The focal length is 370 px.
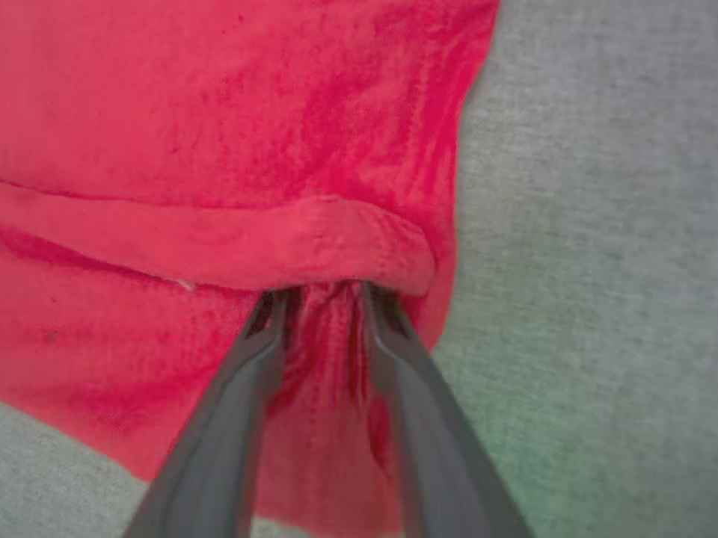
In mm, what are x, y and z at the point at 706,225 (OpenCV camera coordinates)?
(86, -11, 96)

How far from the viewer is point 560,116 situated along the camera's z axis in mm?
102

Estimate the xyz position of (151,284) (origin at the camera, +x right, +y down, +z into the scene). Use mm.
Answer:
(-64, 5, 107)

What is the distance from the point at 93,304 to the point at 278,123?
0.081m

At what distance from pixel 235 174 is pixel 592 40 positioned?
107 mm

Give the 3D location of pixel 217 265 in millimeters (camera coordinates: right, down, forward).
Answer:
(-40, -1, 100)

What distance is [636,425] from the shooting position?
9.5 centimetres

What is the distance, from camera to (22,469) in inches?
4.58

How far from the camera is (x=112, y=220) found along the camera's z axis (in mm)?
107

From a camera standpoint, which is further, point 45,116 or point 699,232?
point 45,116

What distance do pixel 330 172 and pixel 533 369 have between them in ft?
0.246

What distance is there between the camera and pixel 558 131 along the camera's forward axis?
0.101 m

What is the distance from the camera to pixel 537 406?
9.7 centimetres

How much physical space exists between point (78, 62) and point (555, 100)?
15.6 centimetres

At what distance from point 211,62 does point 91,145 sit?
0.167 feet

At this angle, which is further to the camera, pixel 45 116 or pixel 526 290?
pixel 45 116

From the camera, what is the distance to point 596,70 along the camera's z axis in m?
0.102

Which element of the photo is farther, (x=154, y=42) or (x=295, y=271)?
(x=154, y=42)

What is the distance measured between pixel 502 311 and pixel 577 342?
0.019 meters

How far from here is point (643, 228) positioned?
0.320ft

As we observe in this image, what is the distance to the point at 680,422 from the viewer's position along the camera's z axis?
0.094 metres
